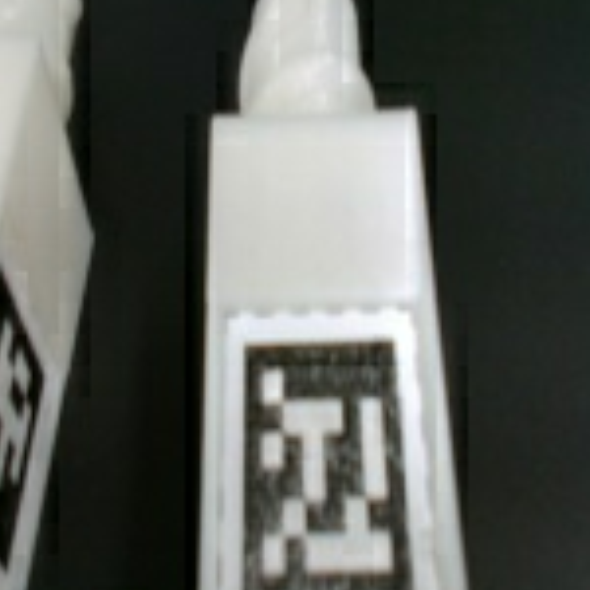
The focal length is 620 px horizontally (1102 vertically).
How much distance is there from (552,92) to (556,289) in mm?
29

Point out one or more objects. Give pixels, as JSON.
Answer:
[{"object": "white leg", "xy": [320, 367]}]

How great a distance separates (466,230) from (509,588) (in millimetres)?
41

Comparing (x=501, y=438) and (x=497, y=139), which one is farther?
(x=497, y=139)

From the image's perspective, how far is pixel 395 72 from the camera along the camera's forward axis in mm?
138

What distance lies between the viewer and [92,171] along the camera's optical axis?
0.129m

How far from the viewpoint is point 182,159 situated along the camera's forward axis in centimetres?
13.0

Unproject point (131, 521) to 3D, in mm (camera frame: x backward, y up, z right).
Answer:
(-105, -22, -28)

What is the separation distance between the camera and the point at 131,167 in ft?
0.425

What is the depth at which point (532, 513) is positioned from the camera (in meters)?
0.105

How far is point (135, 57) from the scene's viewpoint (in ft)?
0.458

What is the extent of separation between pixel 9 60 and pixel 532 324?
0.309ft

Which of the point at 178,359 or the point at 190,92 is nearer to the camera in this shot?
the point at 178,359

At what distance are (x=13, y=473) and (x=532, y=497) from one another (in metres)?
0.085

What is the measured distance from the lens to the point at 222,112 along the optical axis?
13.4 cm

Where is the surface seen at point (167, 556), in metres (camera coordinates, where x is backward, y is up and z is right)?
(-0.103, -0.025, -0.021)

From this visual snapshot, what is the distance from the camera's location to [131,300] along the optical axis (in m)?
0.119
